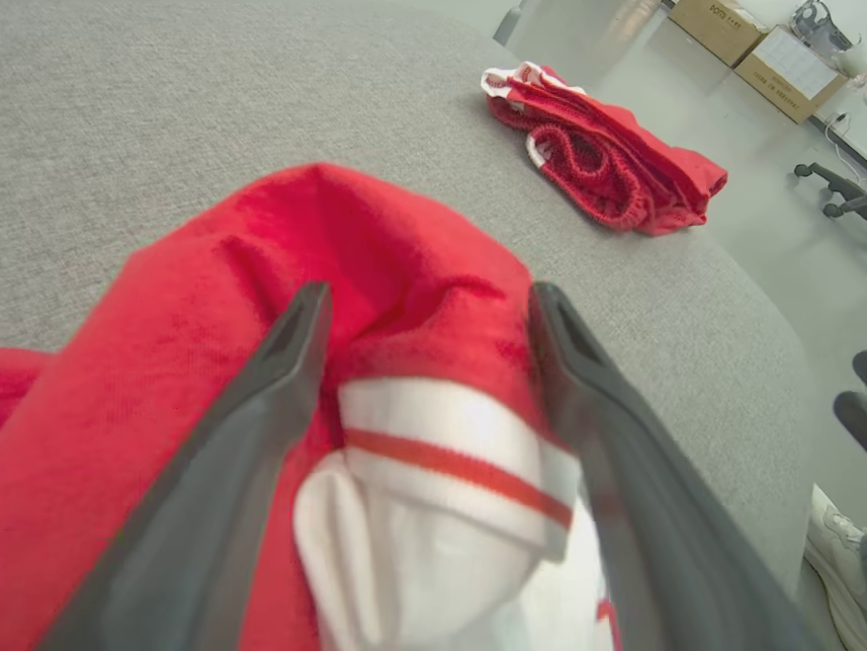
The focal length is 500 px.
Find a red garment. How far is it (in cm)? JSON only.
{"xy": [641, 183], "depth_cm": 30.3}
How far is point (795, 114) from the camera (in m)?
2.95
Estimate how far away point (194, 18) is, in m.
0.25
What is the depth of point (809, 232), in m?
1.93
